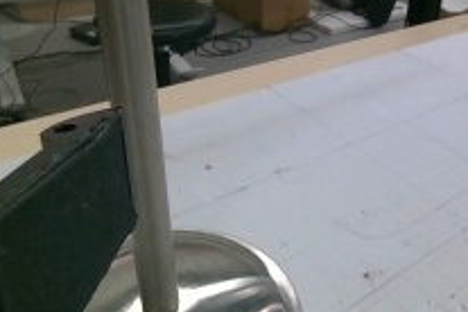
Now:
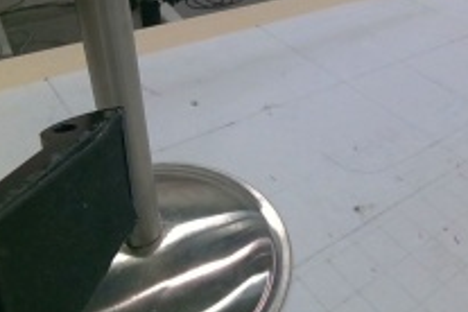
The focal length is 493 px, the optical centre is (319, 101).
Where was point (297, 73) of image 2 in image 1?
[306, 135]
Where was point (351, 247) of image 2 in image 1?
out of view
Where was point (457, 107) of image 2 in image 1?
[462, 168]
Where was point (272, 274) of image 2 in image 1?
out of view
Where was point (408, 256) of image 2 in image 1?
out of view
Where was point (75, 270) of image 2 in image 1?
on the gripper
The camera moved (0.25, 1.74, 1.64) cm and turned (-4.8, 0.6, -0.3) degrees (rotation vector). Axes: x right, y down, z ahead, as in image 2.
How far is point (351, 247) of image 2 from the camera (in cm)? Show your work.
In image 1: out of view, so can't triangulate
Estimated depth ~ 27.1 cm
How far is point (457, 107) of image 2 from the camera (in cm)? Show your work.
In image 1: (462, 168)
Lens distortion: small
With the camera's turn undone = (462, 168) rotated by (4.8, -0.6, 0.3) degrees = (455, 127)
Disparity in y = 127 - 107 = 20 px
Pixels from centre = 127 - 101 = 26 px
Depth = (focal length * move down - pixels from centre * move ahead) / disparity = (493 * 1.74 - 26 * 1.64) / 20 = (857.82 - 42.64) / 20 = 815.18 / 20 = 40.8 cm
